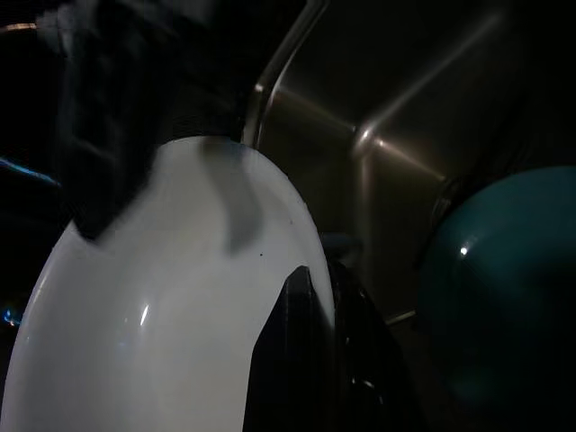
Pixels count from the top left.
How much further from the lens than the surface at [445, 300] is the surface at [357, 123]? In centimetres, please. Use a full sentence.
How much farther the surface at [357, 123] is than the surface at [445, 300] from the camera: 24.0 cm.

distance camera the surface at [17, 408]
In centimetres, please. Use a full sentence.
The surface at [17, 408] sits 15.8 cm from the camera.

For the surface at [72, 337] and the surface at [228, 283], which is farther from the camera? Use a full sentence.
Comparing the surface at [228, 283] and the surface at [72, 337], the more distant object is the surface at [72, 337].

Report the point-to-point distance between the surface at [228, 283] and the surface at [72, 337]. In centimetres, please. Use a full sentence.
The distance separating the surface at [228, 283] and the surface at [72, 337] is roughly 8.6 cm.

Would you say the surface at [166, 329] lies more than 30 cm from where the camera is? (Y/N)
N

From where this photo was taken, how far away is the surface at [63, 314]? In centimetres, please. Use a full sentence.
Along the camera's viewing axis, the surface at [63, 314] is 17.0 cm out.

